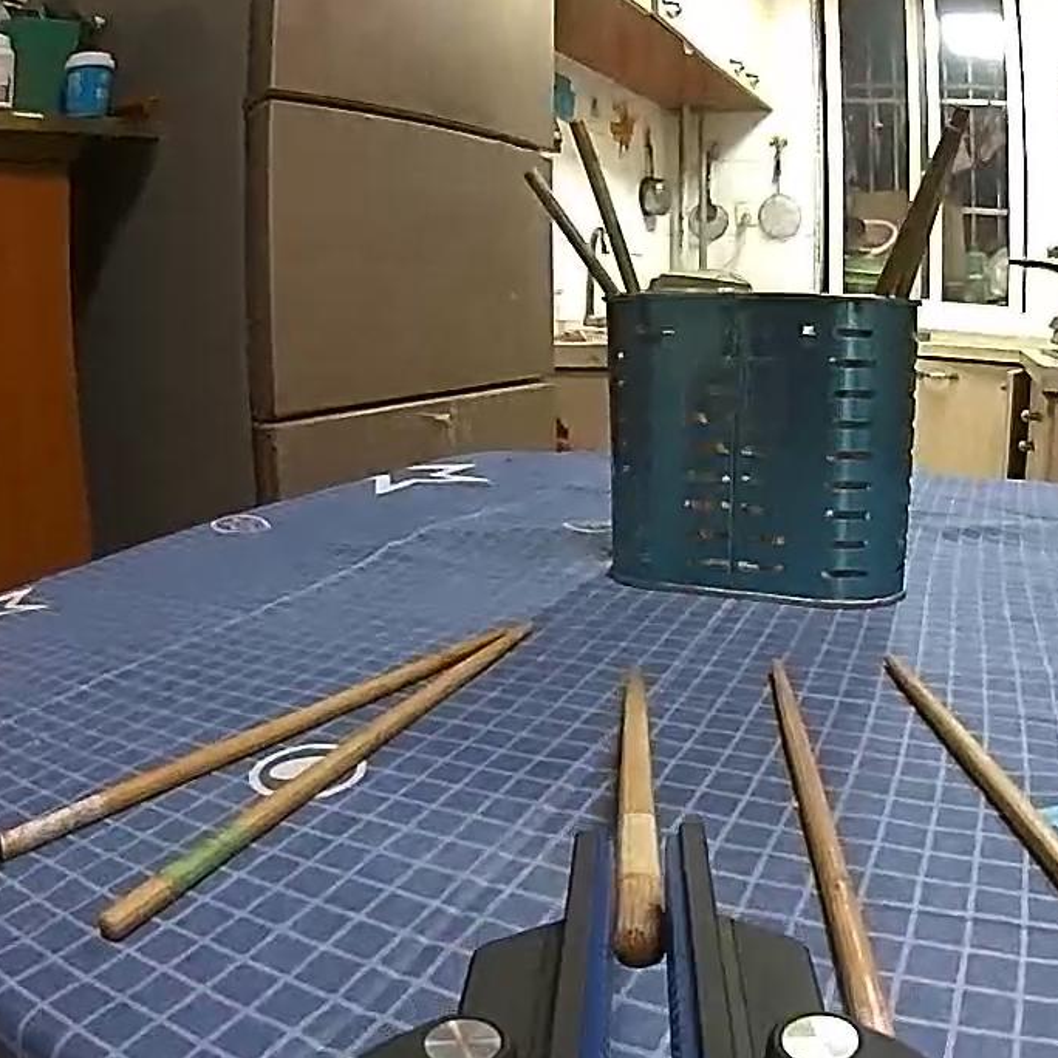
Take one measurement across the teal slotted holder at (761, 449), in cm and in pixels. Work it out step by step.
True size: about 14.1 cm
Opposite edges: (613, 445), (910, 450)
Size in pixels = sqrt((910 - 613)^2 + (450 - 445)^2) = 297 px
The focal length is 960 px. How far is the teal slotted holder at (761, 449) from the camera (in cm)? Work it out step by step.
Distance from the camera = focal length * true size / size in pixels = 960 * 14.1 / 297 = 45.6 cm
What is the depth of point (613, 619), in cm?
41.0
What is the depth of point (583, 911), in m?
0.106
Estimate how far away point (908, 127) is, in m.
3.192
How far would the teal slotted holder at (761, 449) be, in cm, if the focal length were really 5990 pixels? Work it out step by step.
Distance from the camera = focal length * true size / size in pixels = 5990 * 14.1 / 297 = 284.4 cm
